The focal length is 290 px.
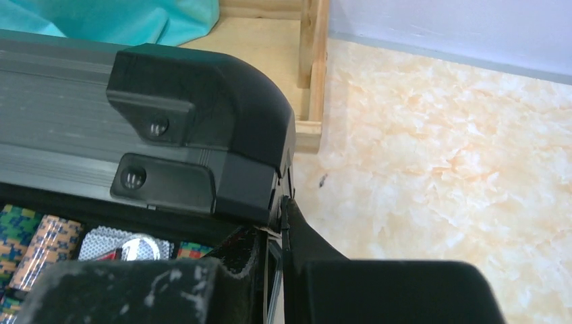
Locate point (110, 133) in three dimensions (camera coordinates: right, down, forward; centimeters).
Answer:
(-5.2, -0.9, 8.5)

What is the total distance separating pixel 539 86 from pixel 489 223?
0.725 ft

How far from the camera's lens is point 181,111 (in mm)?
84

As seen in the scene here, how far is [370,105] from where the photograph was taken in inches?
15.26

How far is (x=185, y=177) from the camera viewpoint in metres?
0.081

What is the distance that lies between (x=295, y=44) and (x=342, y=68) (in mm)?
78

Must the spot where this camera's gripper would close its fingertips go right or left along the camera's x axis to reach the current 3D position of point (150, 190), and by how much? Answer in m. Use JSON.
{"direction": "left", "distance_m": 0.034}

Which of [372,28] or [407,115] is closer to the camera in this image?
[407,115]

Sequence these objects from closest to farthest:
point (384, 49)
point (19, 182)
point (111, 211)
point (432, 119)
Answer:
point (19, 182) → point (111, 211) → point (432, 119) → point (384, 49)

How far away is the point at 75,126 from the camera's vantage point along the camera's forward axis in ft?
0.284

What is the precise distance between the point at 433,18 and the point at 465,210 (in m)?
0.257

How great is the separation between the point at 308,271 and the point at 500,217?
1.242 ft

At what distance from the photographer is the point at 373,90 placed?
397 mm

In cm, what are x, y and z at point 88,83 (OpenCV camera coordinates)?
(-6.2, -2.5, 9.0)

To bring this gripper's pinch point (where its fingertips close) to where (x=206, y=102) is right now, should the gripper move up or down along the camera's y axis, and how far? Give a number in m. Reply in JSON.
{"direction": "up", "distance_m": 0.038}

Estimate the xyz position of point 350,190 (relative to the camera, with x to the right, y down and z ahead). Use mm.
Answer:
(75, 31, 343)

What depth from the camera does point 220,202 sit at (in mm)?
80

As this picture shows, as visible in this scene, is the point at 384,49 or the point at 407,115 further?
the point at 384,49

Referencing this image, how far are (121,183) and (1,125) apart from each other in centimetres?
4.5

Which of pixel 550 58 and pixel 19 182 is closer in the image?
pixel 19 182

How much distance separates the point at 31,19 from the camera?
0.950 ft

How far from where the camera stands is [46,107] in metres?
0.089

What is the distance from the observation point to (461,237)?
12.58 inches

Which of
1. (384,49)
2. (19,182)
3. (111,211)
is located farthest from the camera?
(384,49)

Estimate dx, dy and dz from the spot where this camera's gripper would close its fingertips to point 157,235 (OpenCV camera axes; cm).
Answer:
(-12.6, 5.1, 14.4)

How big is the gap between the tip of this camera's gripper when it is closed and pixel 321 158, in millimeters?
217
